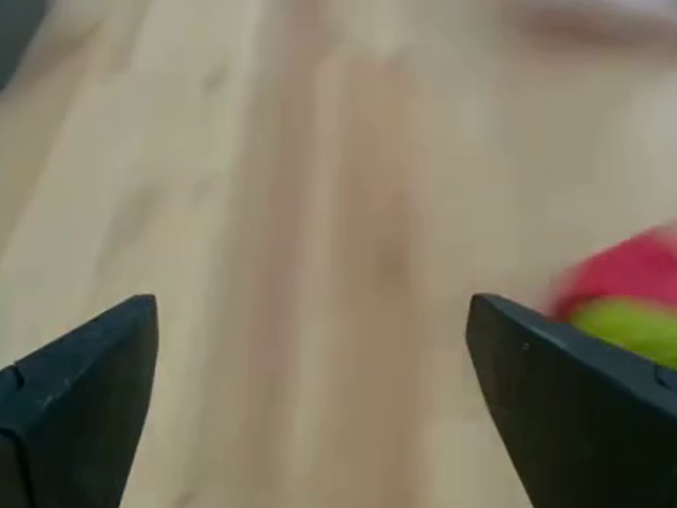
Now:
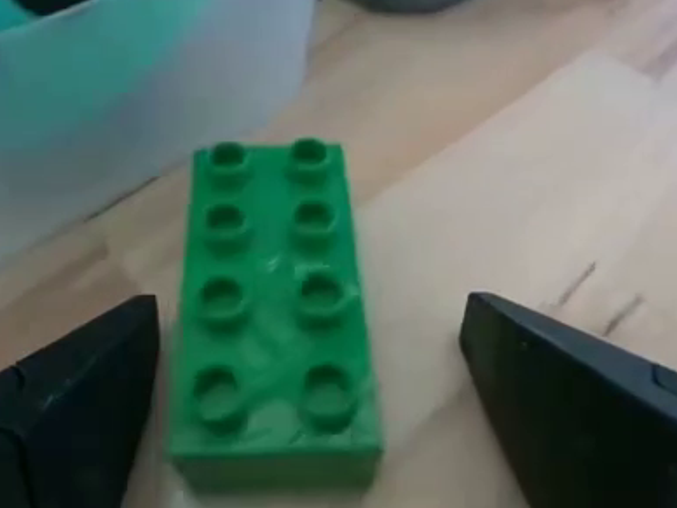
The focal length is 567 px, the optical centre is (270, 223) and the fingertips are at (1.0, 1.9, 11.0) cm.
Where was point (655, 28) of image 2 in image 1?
[114, 48]
